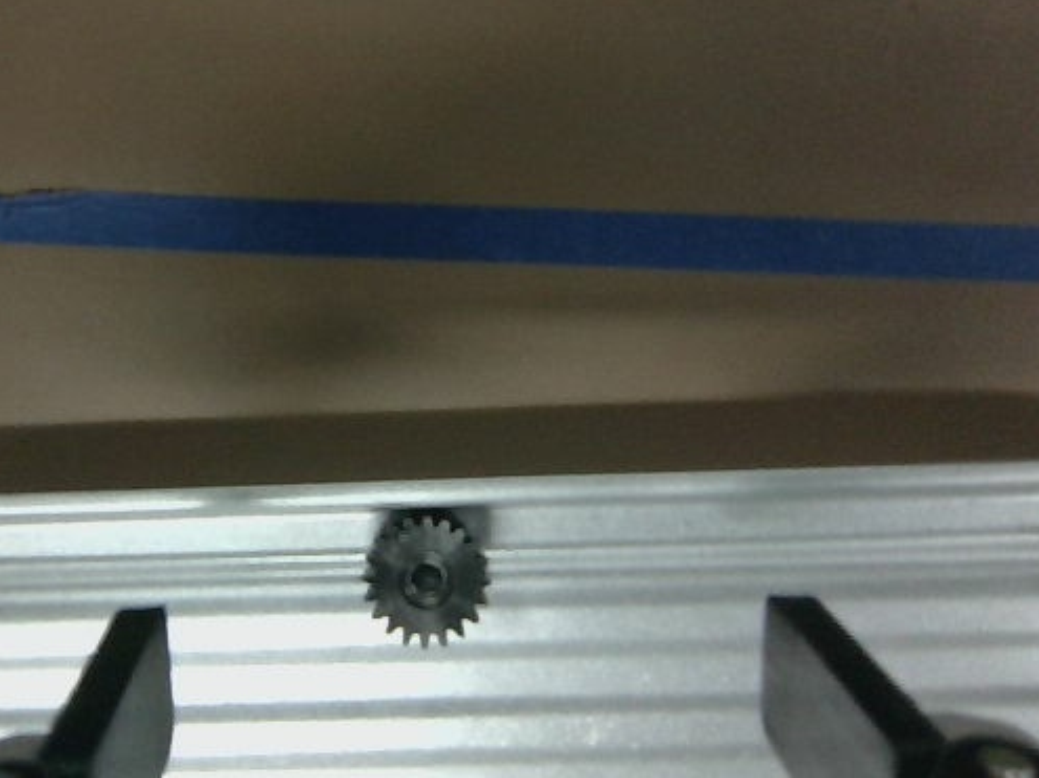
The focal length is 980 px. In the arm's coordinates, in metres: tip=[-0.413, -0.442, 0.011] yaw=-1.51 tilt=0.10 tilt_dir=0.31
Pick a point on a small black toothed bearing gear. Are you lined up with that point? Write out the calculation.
Small black toothed bearing gear: at (429, 579)
Where the gripper would land: (459, 622)
Gap right in the image ≈ -0.005 m
Gap up in the image ≈ 0.007 m
Image right, in the arm's axes = (cos(yaw), sin(yaw)) = (cos(-1.51), sin(-1.51)) = (0.061, -0.998)
Image up, in the arm's axes = (-sin(yaw), cos(yaw)) = (0.998, 0.061)
Move = gap right * image right + gap up * image up = -0.005 * (0.061, -0.998) + 0.007 * (0.998, 0.061) = (0.007, 0.005) m
Target = tip + move = (-0.413, -0.442) + (0.007, 0.005) = (-0.406, -0.437) m
Length of the move = sqrt(0.007^2 + 0.005^2) = 0.009 m
Lined up (within 0.02 m)? 0.009 < 0.02, so yes
